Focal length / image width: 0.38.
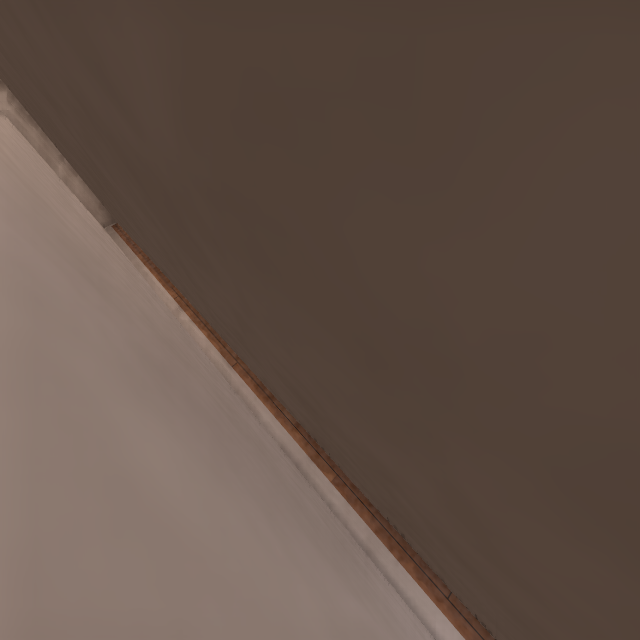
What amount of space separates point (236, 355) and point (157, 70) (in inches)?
89.60

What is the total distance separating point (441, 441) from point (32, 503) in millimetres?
324

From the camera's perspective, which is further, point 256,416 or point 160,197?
point 256,416

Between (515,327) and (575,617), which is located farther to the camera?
(575,617)

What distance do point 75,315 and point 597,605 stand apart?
603 mm

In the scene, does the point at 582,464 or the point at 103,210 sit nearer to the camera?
the point at 582,464

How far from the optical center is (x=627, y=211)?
3.39 inches

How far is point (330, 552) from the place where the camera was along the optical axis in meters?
0.550

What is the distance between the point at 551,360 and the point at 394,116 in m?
0.141

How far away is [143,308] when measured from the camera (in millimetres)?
852

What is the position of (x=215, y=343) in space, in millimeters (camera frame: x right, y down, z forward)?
(-960, 216, 2497)

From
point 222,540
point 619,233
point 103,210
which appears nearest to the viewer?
point 619,233

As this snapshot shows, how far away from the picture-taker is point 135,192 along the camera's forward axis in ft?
2.741

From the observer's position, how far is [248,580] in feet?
0.617

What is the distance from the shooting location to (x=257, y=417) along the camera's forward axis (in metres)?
2.025

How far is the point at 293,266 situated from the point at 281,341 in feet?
1.087

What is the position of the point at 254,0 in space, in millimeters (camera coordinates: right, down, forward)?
(-33, -160, 136)

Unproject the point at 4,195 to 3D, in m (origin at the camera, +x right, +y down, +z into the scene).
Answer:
(-0.445, -0.175, 0.383)

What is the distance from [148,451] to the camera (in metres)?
0.199

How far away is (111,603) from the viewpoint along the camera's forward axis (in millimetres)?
95

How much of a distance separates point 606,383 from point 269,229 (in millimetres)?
279

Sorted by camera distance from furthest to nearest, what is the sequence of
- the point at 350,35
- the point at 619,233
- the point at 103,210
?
1. the point at 103,210
2. the point at 350,35
3. the point at 619,233

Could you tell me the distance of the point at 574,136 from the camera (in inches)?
3.33
